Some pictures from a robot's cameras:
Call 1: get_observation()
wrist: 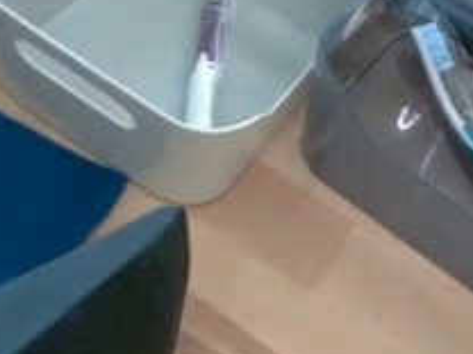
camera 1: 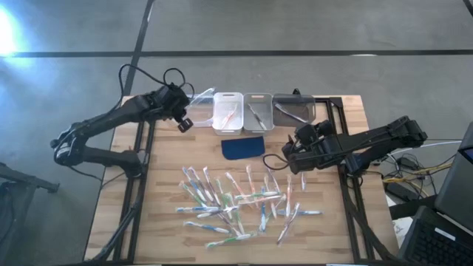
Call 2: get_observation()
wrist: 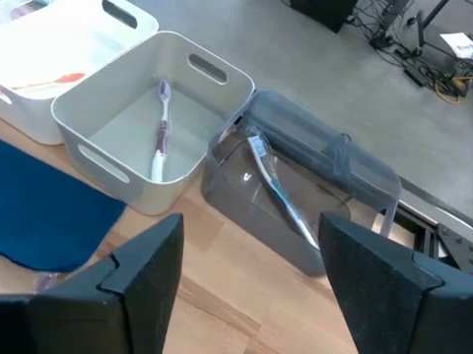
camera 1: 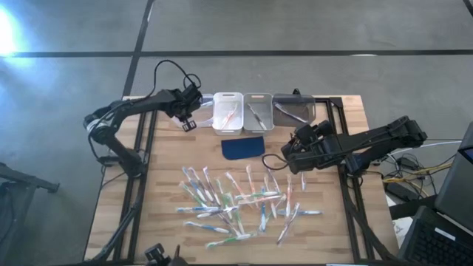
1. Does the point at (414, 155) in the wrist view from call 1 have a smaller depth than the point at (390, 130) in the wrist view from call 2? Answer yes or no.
yes
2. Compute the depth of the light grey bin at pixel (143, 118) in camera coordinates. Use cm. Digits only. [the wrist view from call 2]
40.2
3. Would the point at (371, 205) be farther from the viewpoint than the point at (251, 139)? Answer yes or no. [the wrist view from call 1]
yes
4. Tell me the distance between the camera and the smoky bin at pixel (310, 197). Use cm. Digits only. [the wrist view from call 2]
41.1
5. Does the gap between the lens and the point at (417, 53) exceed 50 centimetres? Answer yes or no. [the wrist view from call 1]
no
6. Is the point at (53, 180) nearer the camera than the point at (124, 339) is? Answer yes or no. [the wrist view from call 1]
no
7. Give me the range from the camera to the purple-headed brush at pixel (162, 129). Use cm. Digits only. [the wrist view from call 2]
39.1
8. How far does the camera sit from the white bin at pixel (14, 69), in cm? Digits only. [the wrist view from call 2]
37.9
